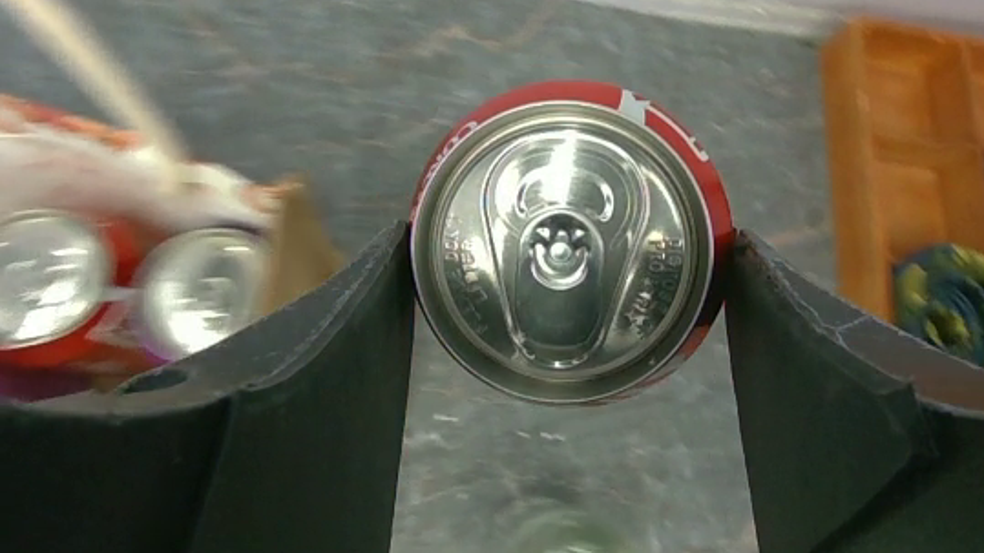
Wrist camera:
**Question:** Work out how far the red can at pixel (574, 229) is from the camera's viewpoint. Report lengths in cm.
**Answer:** It's about 13.0 cm away.

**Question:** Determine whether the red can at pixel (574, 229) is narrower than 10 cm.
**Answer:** Yep

